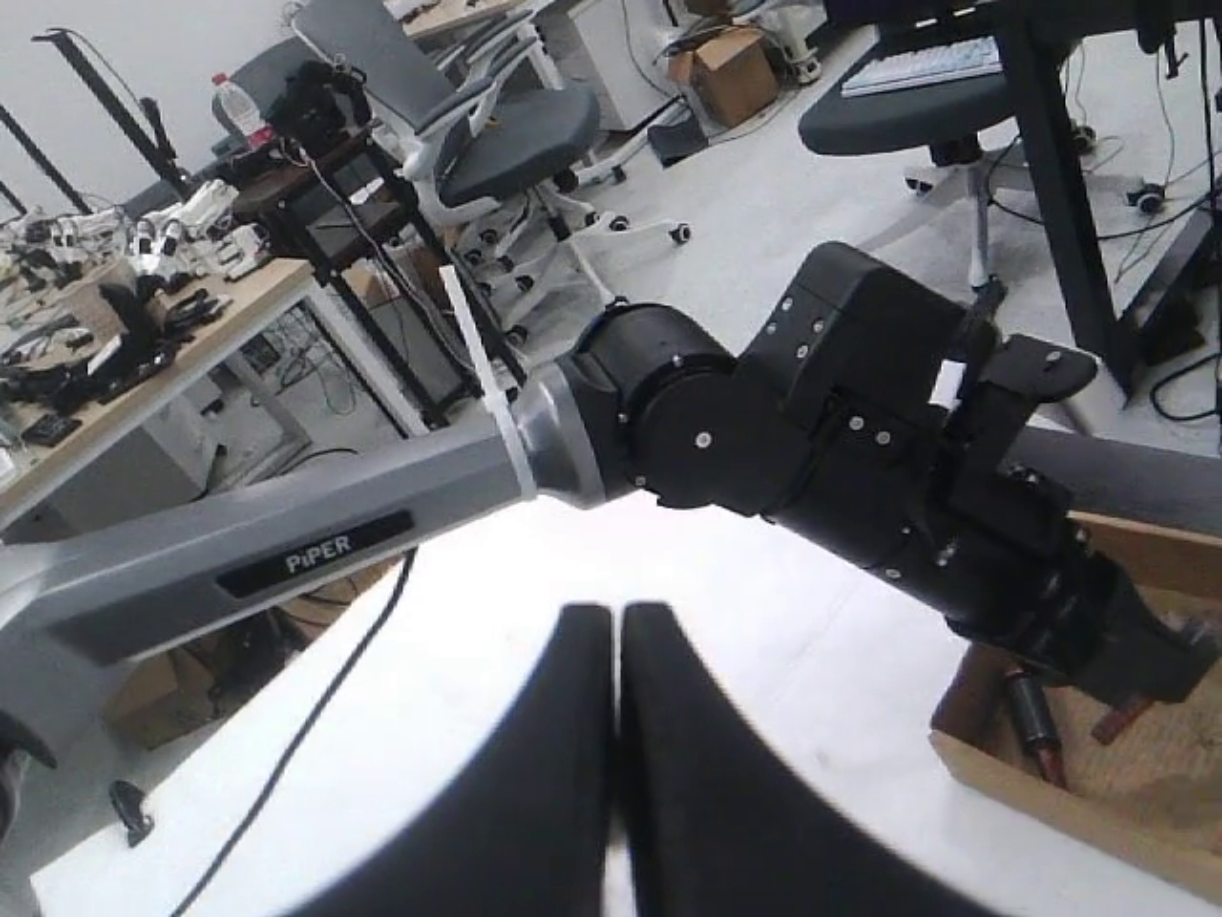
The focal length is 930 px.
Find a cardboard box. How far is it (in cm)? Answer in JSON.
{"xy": [728, 71], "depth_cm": 323.3}
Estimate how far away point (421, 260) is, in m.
2.663
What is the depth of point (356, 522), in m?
0.339
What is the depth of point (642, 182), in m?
3.392
